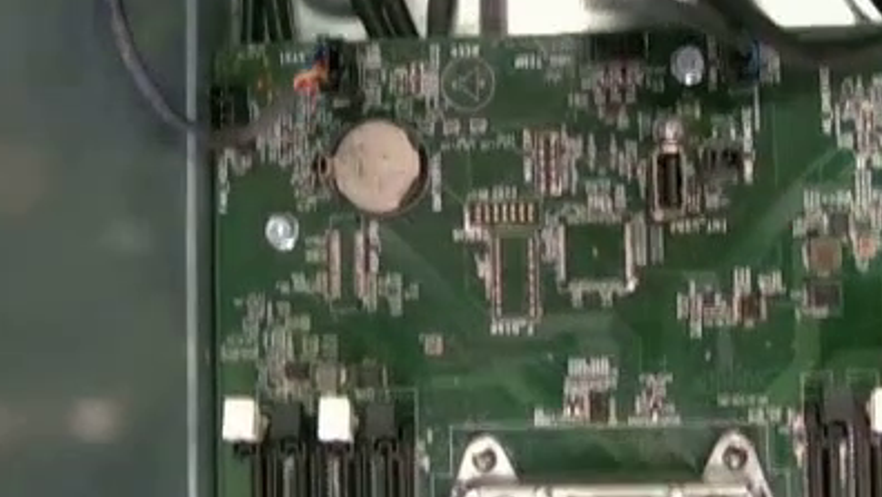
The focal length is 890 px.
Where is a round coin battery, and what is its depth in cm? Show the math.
Pixel: (377, 166)
Edges: (345, 133), (415, 202)
Span in the image = √((415 - 345)² + (202 - 133)²) = 98 px
True span ≈ 2.2 cm
Distance from the camera = focal length · true span / span in the image = 890 · 2.2 / 98 = 20.0 cm
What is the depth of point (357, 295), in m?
0.20
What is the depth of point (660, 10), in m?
0.22
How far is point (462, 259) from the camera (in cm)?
20.2
